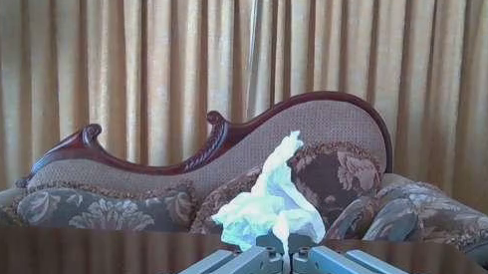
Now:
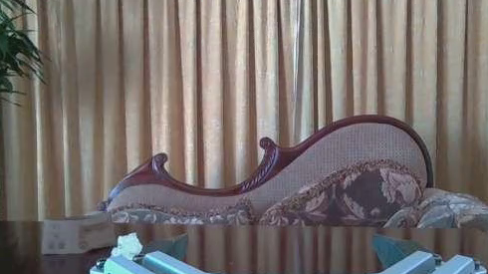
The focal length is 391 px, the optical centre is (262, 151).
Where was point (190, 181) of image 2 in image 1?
[131, 157]
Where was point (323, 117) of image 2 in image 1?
[280, 91]
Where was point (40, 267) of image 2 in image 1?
out of view
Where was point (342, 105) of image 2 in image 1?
[301, 79]
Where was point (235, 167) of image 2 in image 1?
[182, 143]
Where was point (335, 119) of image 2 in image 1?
[292, 94]
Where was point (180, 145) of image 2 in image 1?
[121, 115]
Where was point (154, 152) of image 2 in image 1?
[90, 122]
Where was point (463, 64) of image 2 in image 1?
[430, 42]
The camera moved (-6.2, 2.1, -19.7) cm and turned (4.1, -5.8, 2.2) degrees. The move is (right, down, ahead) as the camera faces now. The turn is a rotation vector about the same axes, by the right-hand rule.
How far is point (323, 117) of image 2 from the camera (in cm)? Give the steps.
Same point in image 1: (280, 91)
Lens distortion: small
Without the rotation = (280, 91) rotated by (-4.1, 5.8, -2.2) degrees = (318, 118)
Disparity in x = 318 − 323 = -5 px, too small to triangulate
Depth ≈ 246.5 cm
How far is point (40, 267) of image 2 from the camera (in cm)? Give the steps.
Same point in image 1: out of view, so can't triangulate
Depth ≈ 56.2 cm
